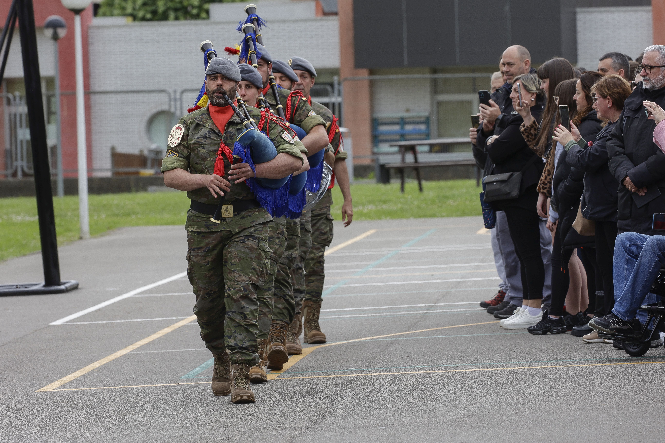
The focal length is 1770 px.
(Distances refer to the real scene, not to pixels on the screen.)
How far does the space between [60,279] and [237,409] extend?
13.3 m

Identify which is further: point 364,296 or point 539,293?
point 364,296

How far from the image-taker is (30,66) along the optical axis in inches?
849

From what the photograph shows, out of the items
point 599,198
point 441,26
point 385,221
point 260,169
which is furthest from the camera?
point 441,26

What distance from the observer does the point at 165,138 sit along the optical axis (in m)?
58.8

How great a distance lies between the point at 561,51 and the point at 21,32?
128 ft

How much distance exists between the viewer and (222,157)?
11.3m

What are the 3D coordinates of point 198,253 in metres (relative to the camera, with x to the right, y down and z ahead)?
(-0.86, 0.20, 11.34)

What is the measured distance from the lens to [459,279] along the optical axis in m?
21.4

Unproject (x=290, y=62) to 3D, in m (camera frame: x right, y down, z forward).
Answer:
(-0.35, -1.33, 14.75)

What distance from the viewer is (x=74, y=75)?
63.1 m

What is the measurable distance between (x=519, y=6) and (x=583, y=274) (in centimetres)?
4246

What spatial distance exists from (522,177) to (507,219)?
0.52 m

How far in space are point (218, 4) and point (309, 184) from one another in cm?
5781

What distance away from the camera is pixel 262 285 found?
37.9 ft

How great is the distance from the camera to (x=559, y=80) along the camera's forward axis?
15.3 m

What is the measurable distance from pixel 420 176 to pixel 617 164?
1261 inches

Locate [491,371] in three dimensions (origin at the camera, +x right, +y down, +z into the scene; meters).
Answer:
(1.09, 1.03, 12.15)

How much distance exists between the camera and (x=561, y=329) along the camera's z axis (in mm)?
14711

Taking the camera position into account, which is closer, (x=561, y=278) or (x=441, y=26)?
(x=561, y=278)

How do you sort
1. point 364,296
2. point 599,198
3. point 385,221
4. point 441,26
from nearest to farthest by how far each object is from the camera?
point 599,198 → point 364,296 → point 385,221 → point 441,26

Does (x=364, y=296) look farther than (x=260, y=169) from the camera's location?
Yes

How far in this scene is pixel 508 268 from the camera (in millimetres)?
16859
